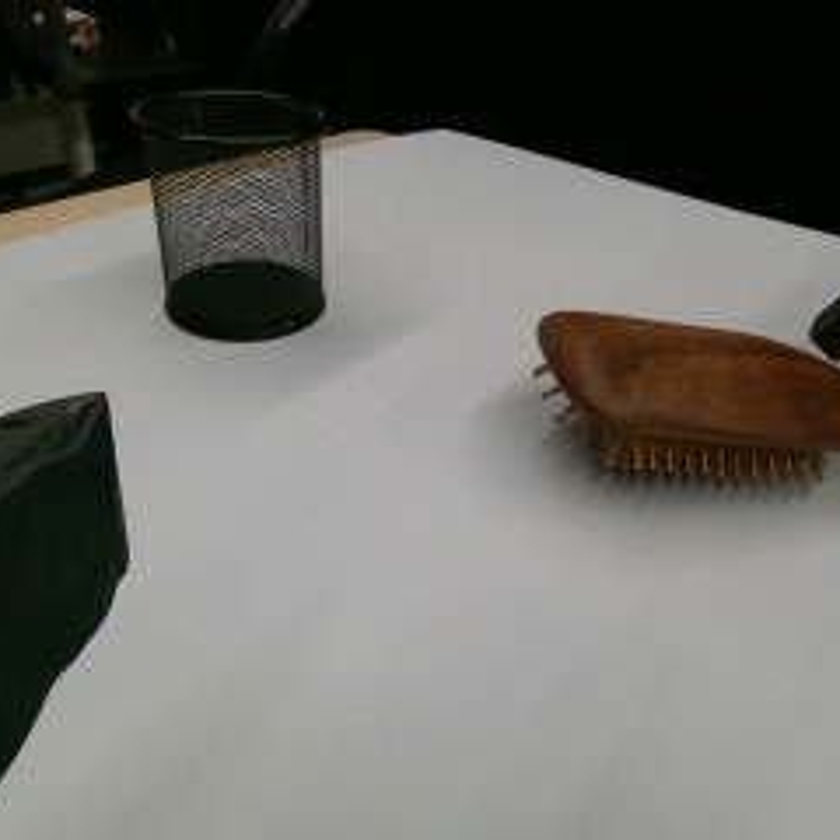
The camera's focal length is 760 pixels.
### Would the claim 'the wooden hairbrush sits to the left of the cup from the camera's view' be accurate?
No

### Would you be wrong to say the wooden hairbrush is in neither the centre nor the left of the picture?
No

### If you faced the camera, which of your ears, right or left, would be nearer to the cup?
Right

